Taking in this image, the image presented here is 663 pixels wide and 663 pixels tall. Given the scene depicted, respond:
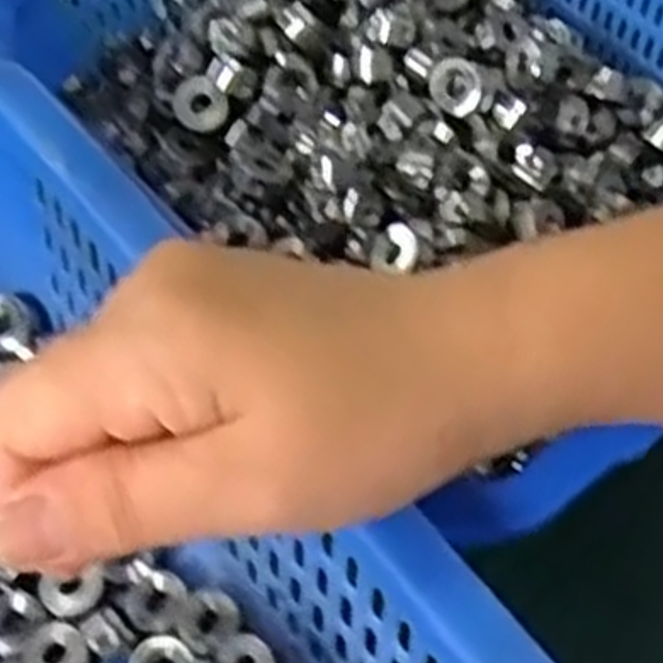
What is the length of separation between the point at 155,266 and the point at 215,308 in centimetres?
1.8

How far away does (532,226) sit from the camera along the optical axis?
16.12 inches

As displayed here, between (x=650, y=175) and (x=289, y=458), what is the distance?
0.23 m

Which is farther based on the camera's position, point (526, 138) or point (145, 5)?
point (145, 5)

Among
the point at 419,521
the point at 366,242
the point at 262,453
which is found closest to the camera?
the point at 262,453

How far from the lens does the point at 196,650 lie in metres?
0.40

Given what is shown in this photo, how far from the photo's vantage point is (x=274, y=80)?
453 mm

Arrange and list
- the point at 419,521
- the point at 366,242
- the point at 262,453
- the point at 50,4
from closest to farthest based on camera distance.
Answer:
1. the point at 262,453
2. the point at 419,521
3. the point at 366,242
4. the point at 50,4

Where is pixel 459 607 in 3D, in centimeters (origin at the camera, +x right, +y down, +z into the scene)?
(3.0, 6.5, 29.4)

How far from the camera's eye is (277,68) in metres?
0.46

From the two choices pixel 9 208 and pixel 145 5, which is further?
pixel 145 5

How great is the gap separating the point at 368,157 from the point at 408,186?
1.9cm

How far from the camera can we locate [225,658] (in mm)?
396

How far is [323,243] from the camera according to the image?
41.8 cm

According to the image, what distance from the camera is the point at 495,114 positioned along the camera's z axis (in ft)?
1.47

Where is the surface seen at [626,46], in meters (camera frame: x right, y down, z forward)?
(0.118, -0.114, 0.486)

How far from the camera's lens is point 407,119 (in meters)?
0.44

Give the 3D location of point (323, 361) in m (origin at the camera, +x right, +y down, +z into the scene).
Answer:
(-0.001, 0.006, 0.265)

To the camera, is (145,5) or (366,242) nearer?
(366,242)

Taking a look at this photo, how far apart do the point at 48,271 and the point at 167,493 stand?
20.7 cm

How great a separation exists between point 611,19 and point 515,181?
10.6 cm

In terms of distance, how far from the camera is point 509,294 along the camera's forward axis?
0.918 ft

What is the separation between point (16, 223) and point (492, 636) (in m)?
0.23
